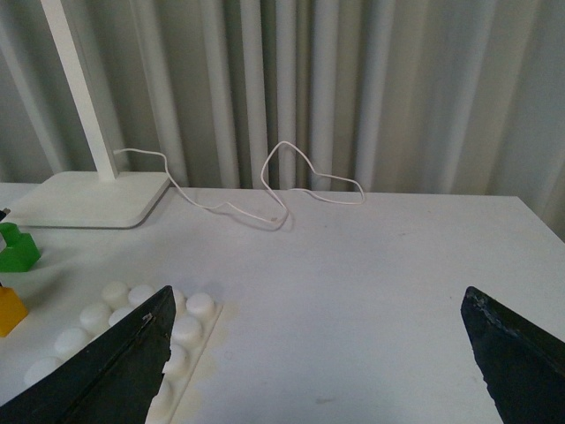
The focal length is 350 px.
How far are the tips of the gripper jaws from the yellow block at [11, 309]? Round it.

Roughly 38 centimeters.

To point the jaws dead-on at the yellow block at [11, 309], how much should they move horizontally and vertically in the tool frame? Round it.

28 centimeters to the left / 19 centimeters down.

